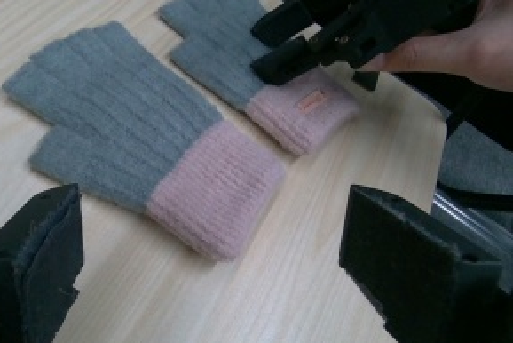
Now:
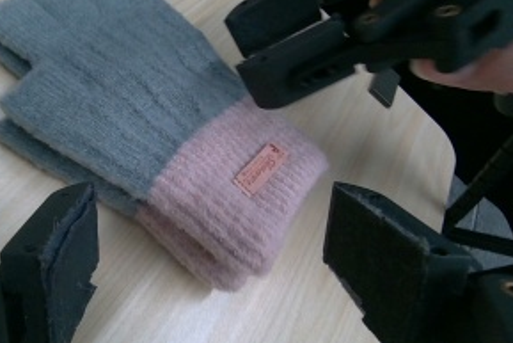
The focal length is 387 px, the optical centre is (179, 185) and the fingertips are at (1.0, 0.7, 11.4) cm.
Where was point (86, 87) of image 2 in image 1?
[85, 133]
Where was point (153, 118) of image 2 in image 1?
[141, 152]
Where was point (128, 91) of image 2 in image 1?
[119, 132]
